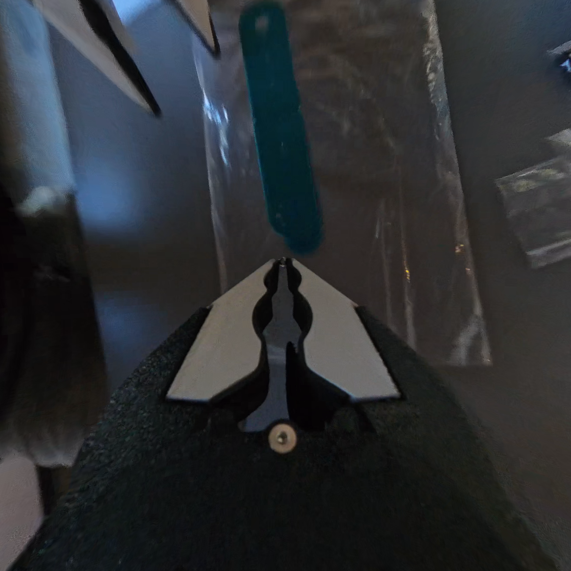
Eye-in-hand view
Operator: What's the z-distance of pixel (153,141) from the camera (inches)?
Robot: 8.0 inches.
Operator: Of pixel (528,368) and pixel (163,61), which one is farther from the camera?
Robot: Pixel (163,61).
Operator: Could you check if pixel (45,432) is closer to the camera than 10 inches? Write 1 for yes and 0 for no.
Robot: 0
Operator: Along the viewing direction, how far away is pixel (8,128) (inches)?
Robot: 48.0 inches.
